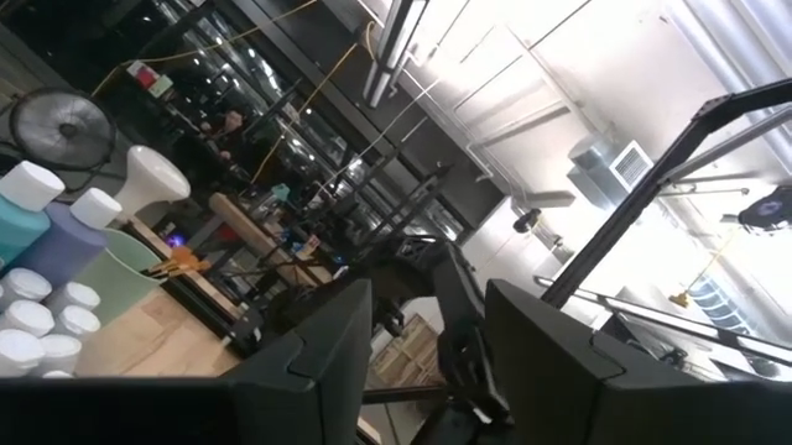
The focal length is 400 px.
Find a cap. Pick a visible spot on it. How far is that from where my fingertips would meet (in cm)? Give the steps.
Where the fingertips would meet: pixel (435, 296), depth ≈ 11.0 cm
Cap: pixel (94, 208), depth ≈ 30.9 cm
Ahead = object depth - fingertip depth = 30.9 - 11.0 = 19.9 cm
Right of the fingertips ≈ -24.7 cm
Down from the fingertips ≈ -3.3 cm
Distance = sqrt(ahead^2 + right^2 + down^2) = sqrt(19.9^2 + (-24.7)^2 + (-3.3)^2) = 31.9 cm
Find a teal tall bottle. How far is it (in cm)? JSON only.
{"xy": [31, 186], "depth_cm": 26.2}
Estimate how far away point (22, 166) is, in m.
0.26
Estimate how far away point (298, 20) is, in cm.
442.8
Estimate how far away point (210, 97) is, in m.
4.16
